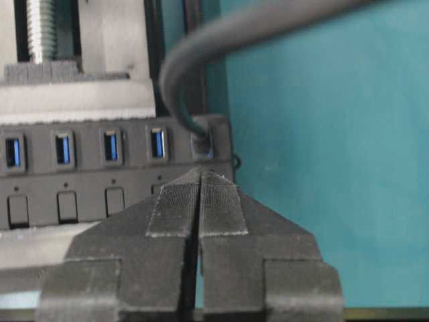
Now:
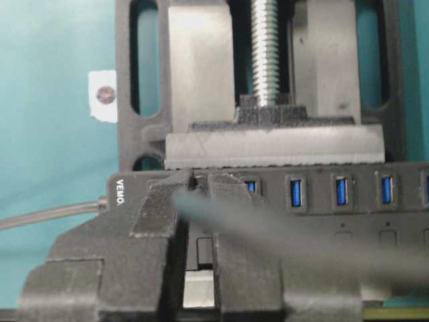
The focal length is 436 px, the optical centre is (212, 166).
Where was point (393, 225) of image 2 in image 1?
[164, 179]
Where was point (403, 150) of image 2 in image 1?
[203, 112]
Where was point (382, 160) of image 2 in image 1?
[153, 115]
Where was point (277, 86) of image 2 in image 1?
[52, 43]
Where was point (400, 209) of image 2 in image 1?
[171, 162]
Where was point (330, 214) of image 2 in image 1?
[100, 170]
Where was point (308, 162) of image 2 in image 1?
[77, 119]
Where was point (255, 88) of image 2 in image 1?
[30, 45]
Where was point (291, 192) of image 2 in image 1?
[58, 149]
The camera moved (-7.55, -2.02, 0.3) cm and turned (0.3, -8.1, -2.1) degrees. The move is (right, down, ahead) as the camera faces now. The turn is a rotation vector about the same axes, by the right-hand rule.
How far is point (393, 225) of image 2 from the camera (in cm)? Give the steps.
Same point in image 1: (164, 179)
Lens distortion: small
Corrected for the turn = (164, 179) rotated by (-0.3, 8.1, 2.1) degrees = (225, 181)
Shift in x = 225 − 393 = -168 px
Pixels from centre = 225 − 212 = 13 px
Depth = (focal length × move right − pixels from centre × move ahead) / shift = (436 × (-7.55) − 13 × 0.3) / (-168) = (-3291.8 − 3.9) / (-168) = -3295.7 / (-168) = 19.6 cm
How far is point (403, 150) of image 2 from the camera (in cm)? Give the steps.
Same point in image 1: (203, 112)
Lens distortion: small
Corrected for the turn = (203, 112) rotated by (-0.3, 8.1, 2.1) degrees = (267, 115)
Shift in x = 267 − 403 = -136 px
Pixels from centre = 267 − 212 = 55 px
Depth = (focal length × move right − pixels from centre × move ahead) / shift = (436 × (-7.55) − 55 × 0.3) / (-136) = (-3291.8 − 16.5) / (-136) = -3308.3 / (-136) = 24.3 cm
